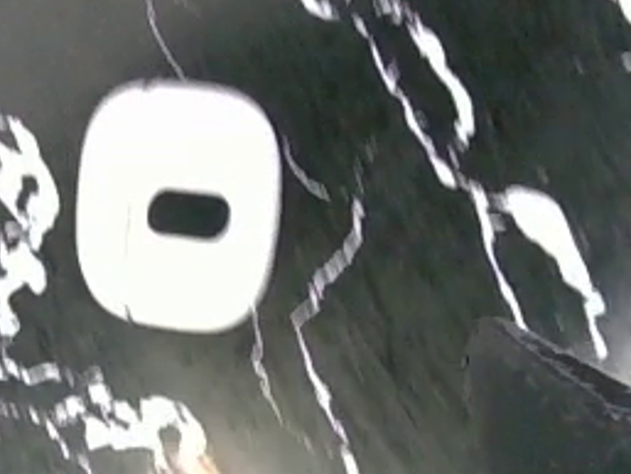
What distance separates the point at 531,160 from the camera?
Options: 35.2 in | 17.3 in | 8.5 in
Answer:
8.5 in
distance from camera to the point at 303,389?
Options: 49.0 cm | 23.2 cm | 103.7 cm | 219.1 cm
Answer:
23.2 cm
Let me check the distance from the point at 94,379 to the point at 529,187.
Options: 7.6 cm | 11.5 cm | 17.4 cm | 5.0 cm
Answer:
11.5 cm
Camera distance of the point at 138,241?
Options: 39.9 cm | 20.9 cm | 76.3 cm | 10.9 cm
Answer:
20.9 cm
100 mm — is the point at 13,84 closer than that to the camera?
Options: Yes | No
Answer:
No
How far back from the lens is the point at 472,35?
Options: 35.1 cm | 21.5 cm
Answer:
21.5 cm
